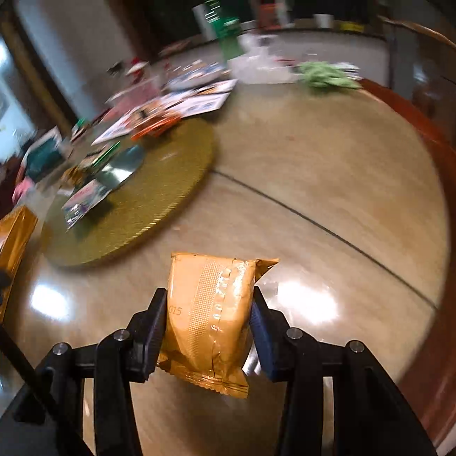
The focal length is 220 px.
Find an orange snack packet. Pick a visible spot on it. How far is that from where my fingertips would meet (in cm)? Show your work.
Where the fingertips would meet: pixel (209, 297), depth ≈ 12.9 cm
Orange snack packet: pixel (210, 315), depth ≈ 9.9 cm
Forward = object depth − fingertip depth = 9.9 − 12.9 = -3.0 cm
Right of the fingertips ≈ 0.0 cm
Down from the fingertips ≈ 0.1 cm
Straight-line distance = √(forward² + right² + down²) = √((-3.0)² + 0.0² + 0.1²) = 3.0 cm
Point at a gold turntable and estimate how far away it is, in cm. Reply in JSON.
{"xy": [168, 182], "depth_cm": 24.5}
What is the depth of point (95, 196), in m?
0.238
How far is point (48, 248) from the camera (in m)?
0.264
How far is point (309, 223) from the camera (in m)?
0.176
